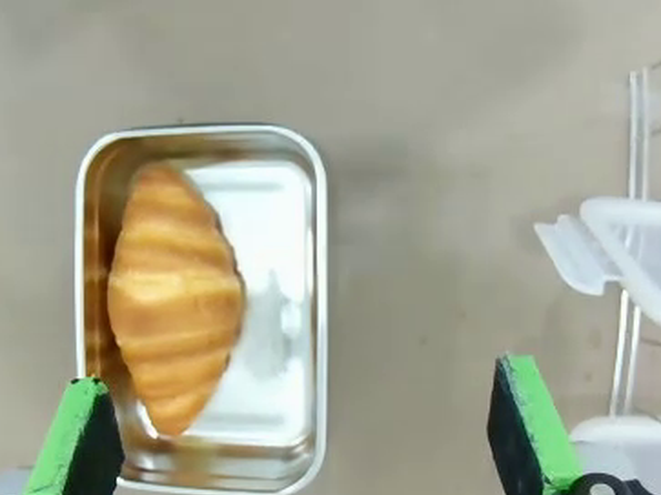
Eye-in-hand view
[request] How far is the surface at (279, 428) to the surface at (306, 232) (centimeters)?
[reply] around 11.3 centimeters
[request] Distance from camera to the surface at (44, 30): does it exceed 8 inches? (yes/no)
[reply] yes
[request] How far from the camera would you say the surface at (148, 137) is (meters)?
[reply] around 0.320 meters
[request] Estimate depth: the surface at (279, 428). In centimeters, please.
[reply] around 36.7 centimeters
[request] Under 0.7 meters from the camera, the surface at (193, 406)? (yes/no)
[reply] yes
